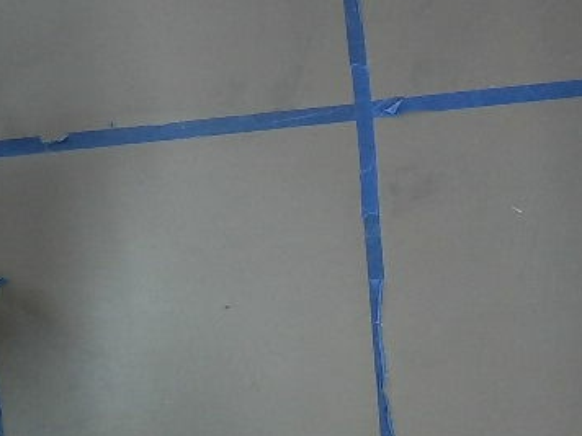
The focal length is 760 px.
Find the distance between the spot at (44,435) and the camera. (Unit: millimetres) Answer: 471 mm
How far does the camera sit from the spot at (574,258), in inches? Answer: 18.1 in
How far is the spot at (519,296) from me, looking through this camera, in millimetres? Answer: 461 mm
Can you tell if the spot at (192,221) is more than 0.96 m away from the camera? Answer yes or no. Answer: no
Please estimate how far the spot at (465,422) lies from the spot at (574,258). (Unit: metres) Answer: 0.122 m
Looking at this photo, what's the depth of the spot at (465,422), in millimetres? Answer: 471 mm
